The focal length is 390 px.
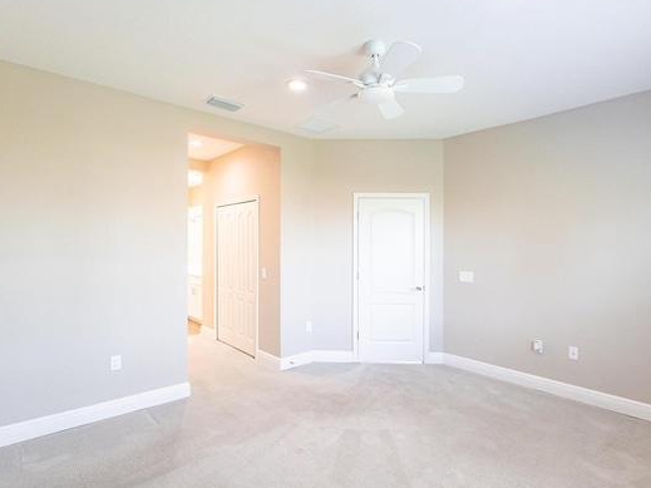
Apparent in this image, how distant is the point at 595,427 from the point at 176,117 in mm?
4402

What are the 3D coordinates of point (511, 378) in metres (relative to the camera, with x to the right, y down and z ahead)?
(1.94, 1.40, 3.96)

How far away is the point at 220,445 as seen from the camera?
8.84 feet

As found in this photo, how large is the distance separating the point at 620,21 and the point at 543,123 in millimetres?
1628

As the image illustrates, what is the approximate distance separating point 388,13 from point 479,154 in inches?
101

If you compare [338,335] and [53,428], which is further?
[338,335]

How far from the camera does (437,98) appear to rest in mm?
3348

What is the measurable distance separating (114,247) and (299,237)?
197 centimetres

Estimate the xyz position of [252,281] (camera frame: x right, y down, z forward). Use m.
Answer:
(-0.92, 0.48, 4.90)

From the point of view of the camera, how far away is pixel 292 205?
4539 millimetres

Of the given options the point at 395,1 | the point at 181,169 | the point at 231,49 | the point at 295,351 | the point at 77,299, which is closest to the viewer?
the point at 395,1

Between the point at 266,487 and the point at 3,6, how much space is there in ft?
10.1

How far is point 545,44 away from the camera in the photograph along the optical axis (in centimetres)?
246

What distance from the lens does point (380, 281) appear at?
15.4ft

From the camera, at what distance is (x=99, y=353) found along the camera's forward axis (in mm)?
3158

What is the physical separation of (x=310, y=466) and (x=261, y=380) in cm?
167

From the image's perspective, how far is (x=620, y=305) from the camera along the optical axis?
10.7 ft

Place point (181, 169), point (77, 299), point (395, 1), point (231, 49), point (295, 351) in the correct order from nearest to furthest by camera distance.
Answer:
point (395, 1) → point (231, 49) → point (77, 299) → point (181, 169) → point (295, 351)

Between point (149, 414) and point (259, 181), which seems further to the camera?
point (259, 181)

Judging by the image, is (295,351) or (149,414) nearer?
(149,414)

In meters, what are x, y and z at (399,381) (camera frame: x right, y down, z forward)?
(0.77, 1.44, 3.96)

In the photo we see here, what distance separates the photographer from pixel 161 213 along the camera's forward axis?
138 inches

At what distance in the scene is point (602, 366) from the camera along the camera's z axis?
334 centimetres
